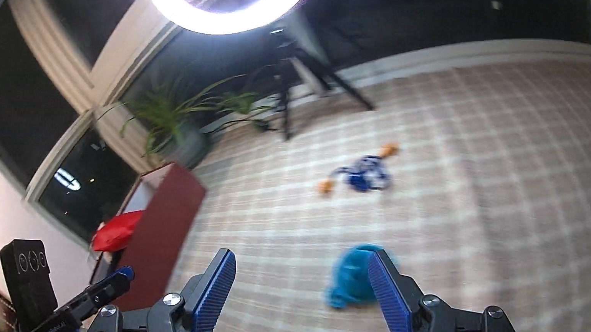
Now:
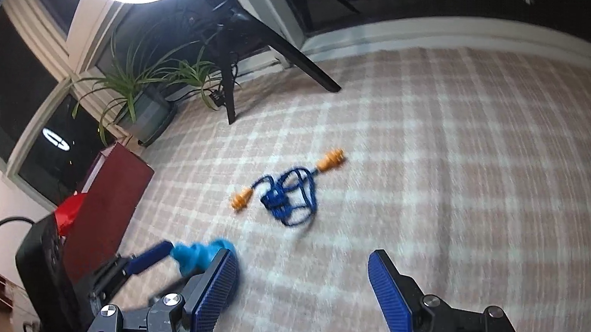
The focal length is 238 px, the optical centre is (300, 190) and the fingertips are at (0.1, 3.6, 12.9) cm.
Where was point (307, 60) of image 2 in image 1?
[345, 85]
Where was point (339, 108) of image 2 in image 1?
[380, 120]
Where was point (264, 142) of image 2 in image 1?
[327, 148]
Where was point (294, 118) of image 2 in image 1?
[346, 130]
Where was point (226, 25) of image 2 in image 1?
[294, 58]
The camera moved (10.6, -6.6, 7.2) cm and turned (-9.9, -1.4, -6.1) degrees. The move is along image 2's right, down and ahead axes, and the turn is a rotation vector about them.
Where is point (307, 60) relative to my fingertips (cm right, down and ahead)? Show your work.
Same point in image 1: (345, 85)
Lens distortion: too large to triangulate
Depth by eye ≈ 25.2 cm
Right of the camera ≈ 0.7 cm
Down from the camera ≈ -15.5 cm
From the fingertips = (right, down, depth) − fingertips = (0.7, -15.5, 25.2) − (0.1, 3.6, 12.9) = (0.6, -19.1, 12.3) cm
Is that point where the fingertips would close? no
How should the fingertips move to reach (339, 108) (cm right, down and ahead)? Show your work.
Same point in image 1: (380, 120)
Lens distortion: too large to triangulate
Depth by eye ≈ 25.5 cm
Right of the camera ≈ 4.4 cm
Down from the camera ≈ -9.3 cm
From the fingertips = (right, down, depth) − fingertips = (4.4, -9.3, 25.5) − (0.1, 3.6, 12.9) = (4.3, -12.9, 12.6) cm
Is that point where the fingertips would close? no
